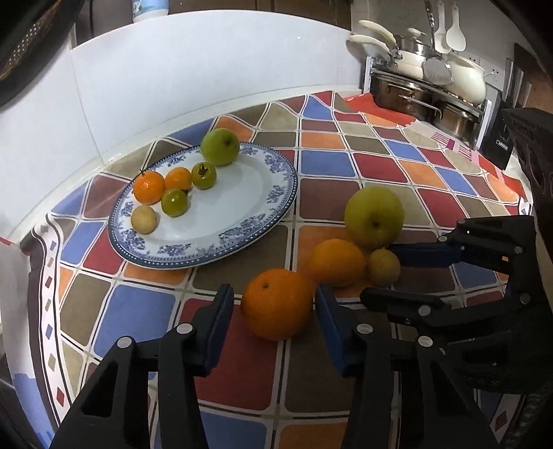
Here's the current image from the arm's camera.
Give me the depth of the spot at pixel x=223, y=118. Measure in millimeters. 303
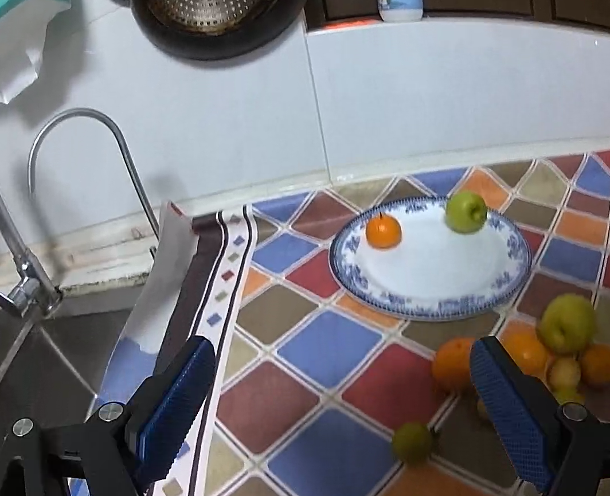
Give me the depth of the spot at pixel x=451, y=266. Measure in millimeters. 341
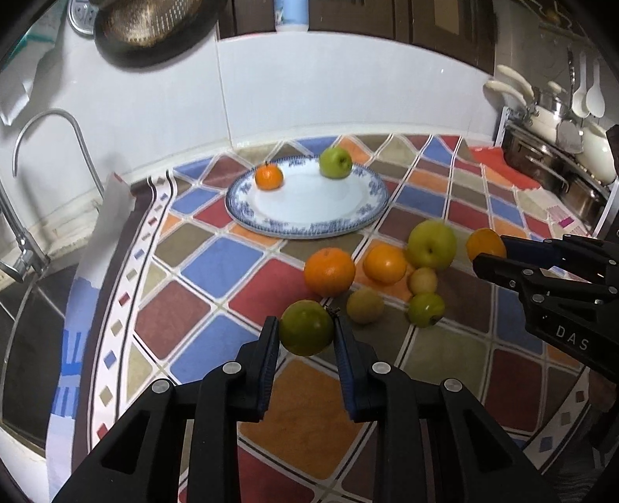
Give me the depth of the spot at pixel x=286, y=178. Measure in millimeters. 358
